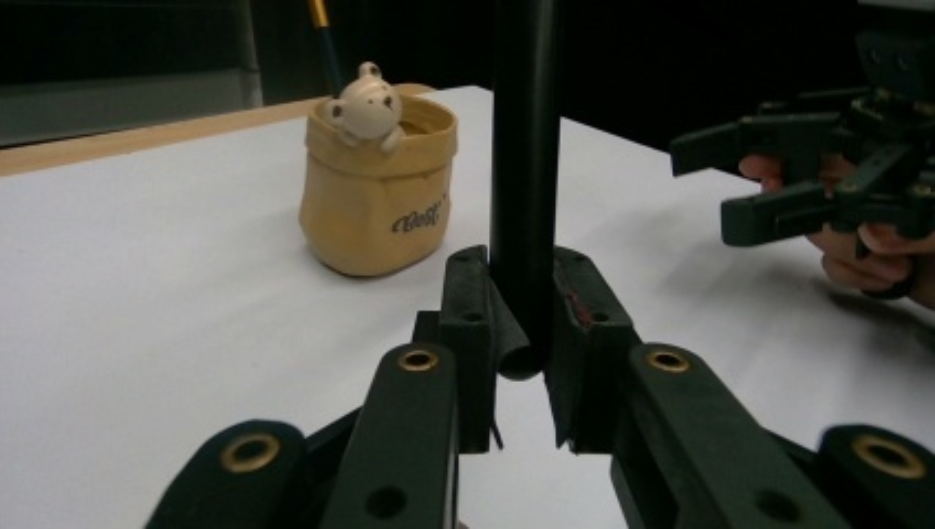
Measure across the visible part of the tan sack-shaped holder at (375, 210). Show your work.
Physical size ~ 7.2 cm
Edges: (307, 179), (448, 190)
Size in the image = sqrt((448 - 307)**2 + (190 - 179)**2) = 141 px
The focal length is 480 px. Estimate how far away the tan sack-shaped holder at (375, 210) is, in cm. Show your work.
Depth = focal length * physical size / size in the image = 480 * 7.2 / 141 = 24.5 cm
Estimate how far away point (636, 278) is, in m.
0.290
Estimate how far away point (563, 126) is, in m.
0.515
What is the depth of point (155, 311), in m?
0.218
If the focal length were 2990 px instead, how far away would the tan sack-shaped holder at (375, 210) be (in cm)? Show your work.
Depth = focal length * physical size / size in the image = 2990 * 7.2 / 141 = 152.7 cm
